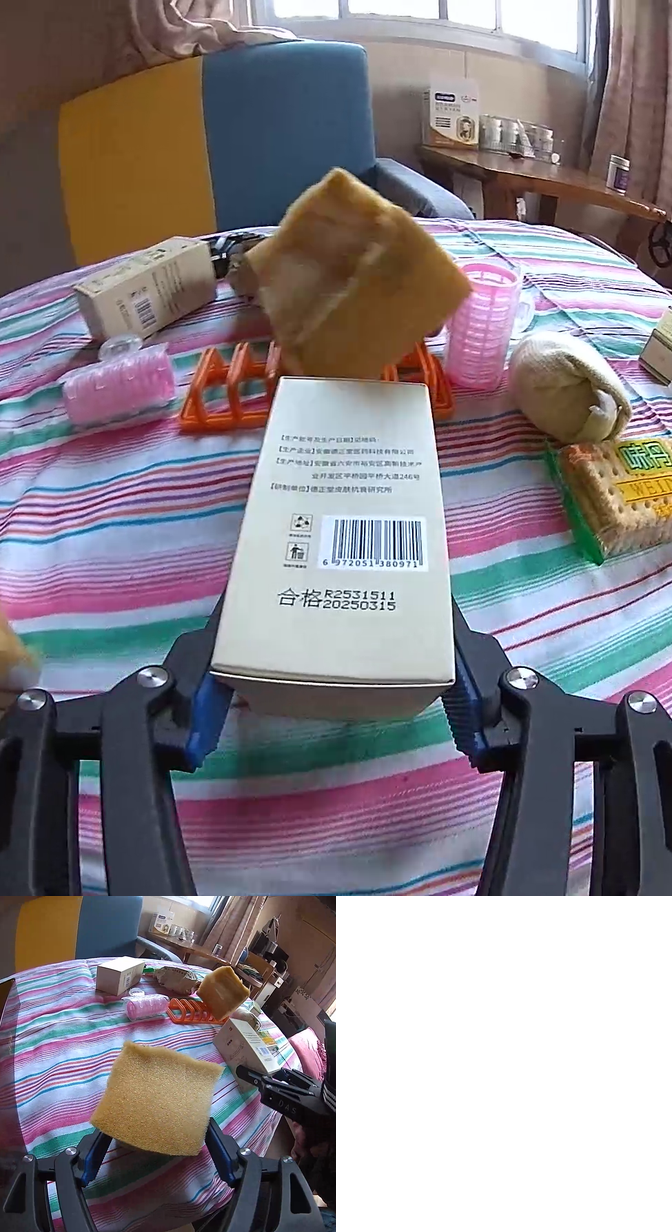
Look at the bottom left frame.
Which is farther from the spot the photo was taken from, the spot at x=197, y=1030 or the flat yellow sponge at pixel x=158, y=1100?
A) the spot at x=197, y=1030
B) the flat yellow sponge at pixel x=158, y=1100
A
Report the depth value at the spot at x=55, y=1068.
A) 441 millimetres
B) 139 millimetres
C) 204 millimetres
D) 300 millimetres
B
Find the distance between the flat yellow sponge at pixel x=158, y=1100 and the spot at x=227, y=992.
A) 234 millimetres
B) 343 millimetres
A
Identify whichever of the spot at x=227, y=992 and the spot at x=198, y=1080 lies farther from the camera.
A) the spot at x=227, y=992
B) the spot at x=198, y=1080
A
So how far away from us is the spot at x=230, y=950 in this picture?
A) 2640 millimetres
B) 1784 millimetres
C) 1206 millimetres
C
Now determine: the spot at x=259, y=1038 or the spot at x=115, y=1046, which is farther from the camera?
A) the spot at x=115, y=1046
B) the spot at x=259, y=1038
B
